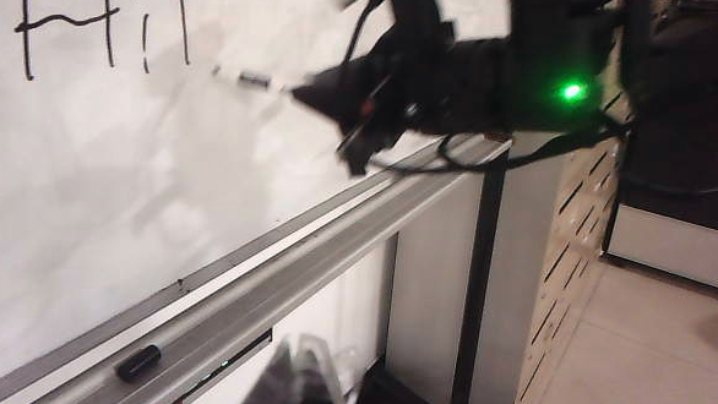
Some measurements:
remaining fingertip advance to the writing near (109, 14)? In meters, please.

Estimated 0.303 m.

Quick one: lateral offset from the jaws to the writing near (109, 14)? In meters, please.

Roughly 0.152 m left.

